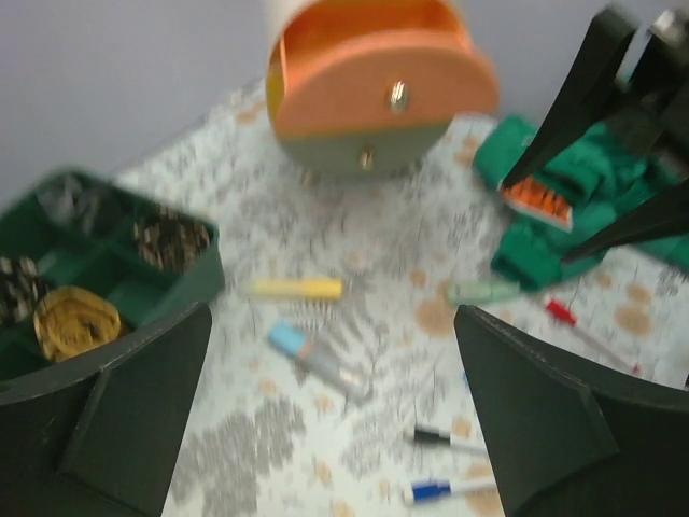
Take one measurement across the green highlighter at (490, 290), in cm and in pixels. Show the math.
Actual size ≈ 8.5 cm
Edges: (447, 296), (519, 287)
Size in the image = √((519 - 447)² + (296 - 287)²) = 73 px
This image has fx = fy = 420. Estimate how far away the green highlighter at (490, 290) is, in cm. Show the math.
Distance = focal length · actual size / size in the image = 420 · 8.5 / 73 = 48.9 cm
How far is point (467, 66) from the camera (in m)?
0.36
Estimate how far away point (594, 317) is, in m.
0.47
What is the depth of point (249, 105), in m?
0.70
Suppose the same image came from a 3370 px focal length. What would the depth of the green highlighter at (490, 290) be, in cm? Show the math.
Distance = focal length · actual size / size in the image = 3370 · 8.5 / 73 = 392.4 cm
